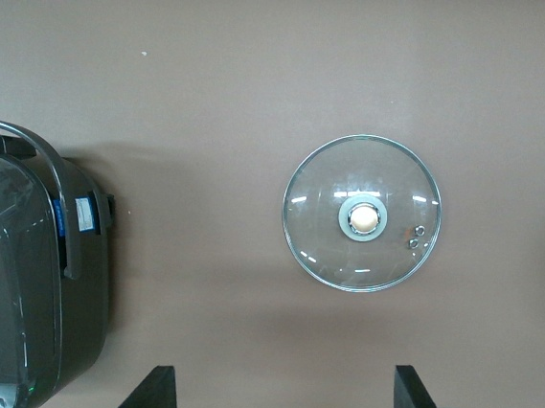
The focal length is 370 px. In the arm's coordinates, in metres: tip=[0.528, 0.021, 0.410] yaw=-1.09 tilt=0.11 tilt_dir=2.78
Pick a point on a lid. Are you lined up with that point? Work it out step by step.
Lid: pixel (362, 200)
Going straight down, the gripper lands at: (324, 231)
Offset right in the picture ≈ 0.056 m
Offset up in the picture ≈ 0.049 m
Picture right, in the arm's axes = (cos(yaw), sin(yaw)) = (cos(-1.09), sin(-1.09)) = (0.462, -0.887)
Picture up, in the arm's axes = (-sin(yaw), cos(yaw)) = (0.887, 0.462)
Move = offset right × picture right + offset up × picture up = 0.056 × (0.462, -0.887) + 0.049 × (0.887, 0.462) = (0.069, -0.027) m
Target = tip + move = (0.528, 0.021) + (0.069, -0.027) = (0.597, -0.006) m
Length of the move = √(0.069² + (-0.027)²) = 0.074 m
Lined up (within 0.02 m)? 0.074 ≥ 0.02, so no
